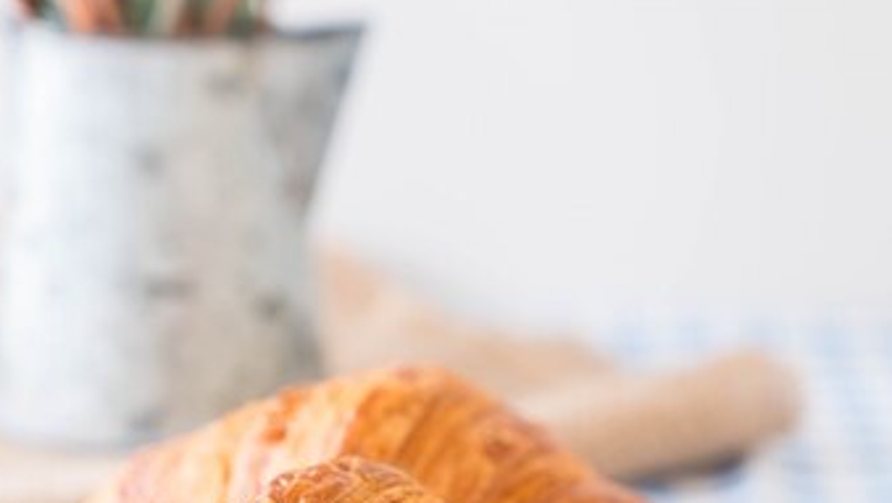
How far does the galvanized metal vase located at <153, 230> lie from the point of view of this shot?
=> 851 mm.
Is it the case that the point at <211, 362> lies farther from the camera than the point at <535, 169>? Reply YES or NO.
=> NO.
The point at <111, 88>: more than 430 mm from the lens or not? Reply YES or NO.
=> YES.
